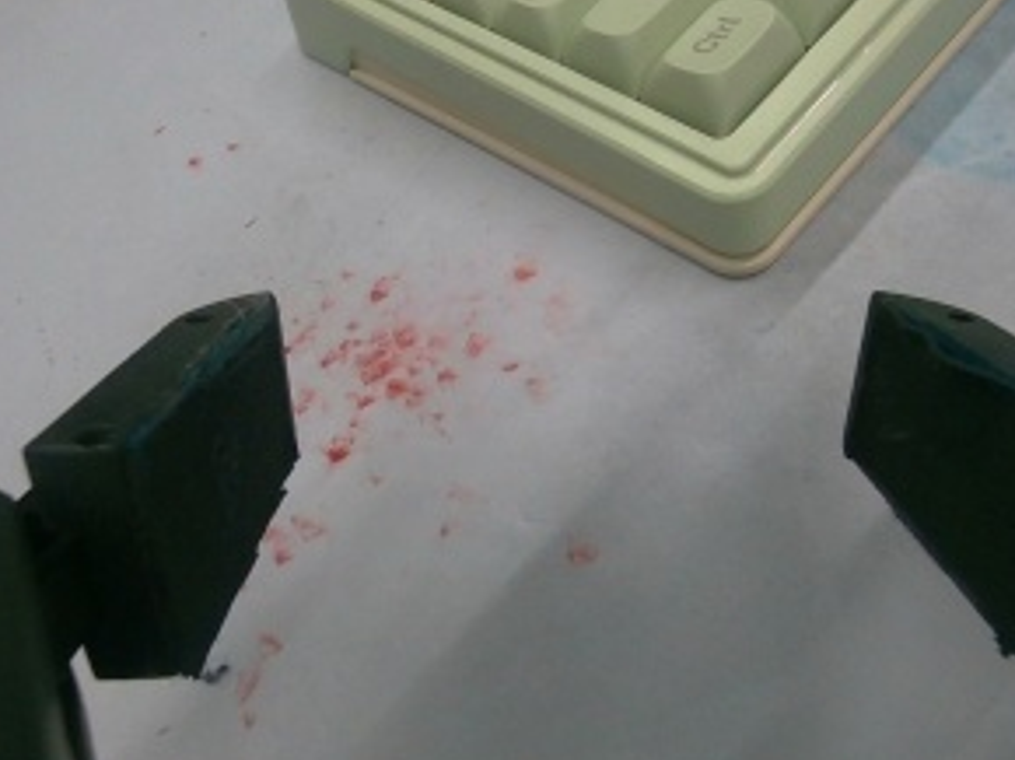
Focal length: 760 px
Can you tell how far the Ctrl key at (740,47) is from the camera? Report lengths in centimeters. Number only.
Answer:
12.1
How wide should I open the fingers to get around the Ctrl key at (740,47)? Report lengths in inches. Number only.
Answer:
0.9
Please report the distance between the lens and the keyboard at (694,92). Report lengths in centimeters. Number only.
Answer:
12.3
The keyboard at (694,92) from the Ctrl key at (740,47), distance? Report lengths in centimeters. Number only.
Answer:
1.0
